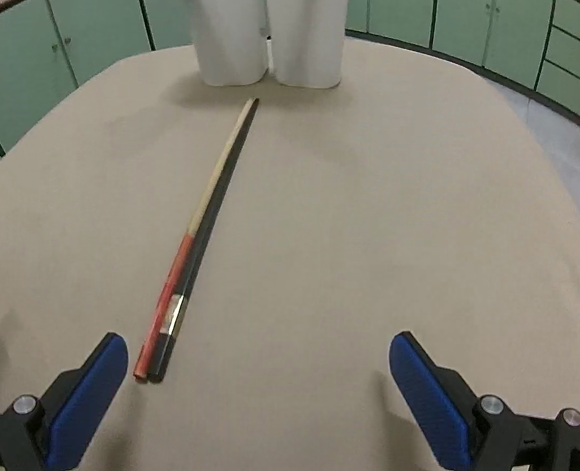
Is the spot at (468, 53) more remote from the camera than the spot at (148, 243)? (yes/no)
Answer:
Yes
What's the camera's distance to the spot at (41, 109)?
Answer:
Approx. 103.9 cm
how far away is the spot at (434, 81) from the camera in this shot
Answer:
Approx. 31.3 cm
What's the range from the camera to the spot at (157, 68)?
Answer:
Approx. 36.2 cm
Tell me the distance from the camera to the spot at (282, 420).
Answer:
Approx. 11.4 cm
